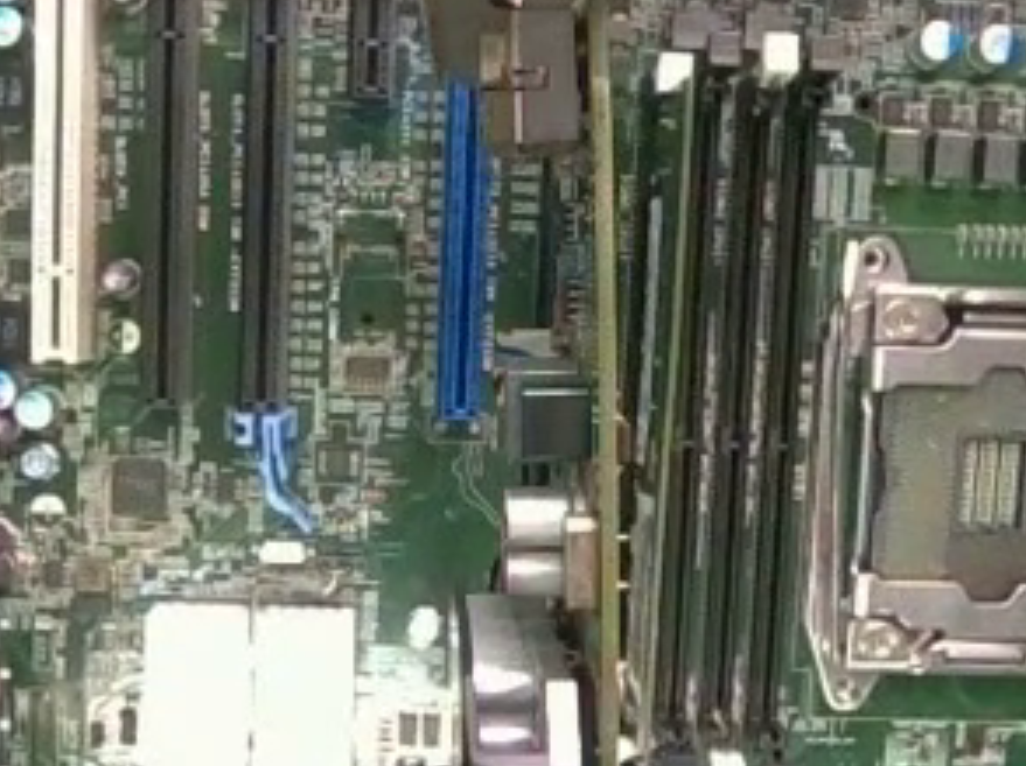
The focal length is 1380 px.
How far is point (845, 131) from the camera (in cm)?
28.8
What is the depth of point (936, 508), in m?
0.295
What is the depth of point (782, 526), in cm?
29.4
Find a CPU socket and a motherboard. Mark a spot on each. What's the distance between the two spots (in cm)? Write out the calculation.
CPU socket: pixel (992, 417), depth: about 29.4 cm
Motherboard: pixel (1006, 68), depth: about 28.8 cm
Offset in the image plane: about 7.3 cm
Depth offset = 29.4 - 28.8 = 0.6 cm
Straight-line distance = sqrt(offset in the image plane^2 + depth offset^2) = sqrt(7.3^2 + 0.6^2) = 7.3 cm
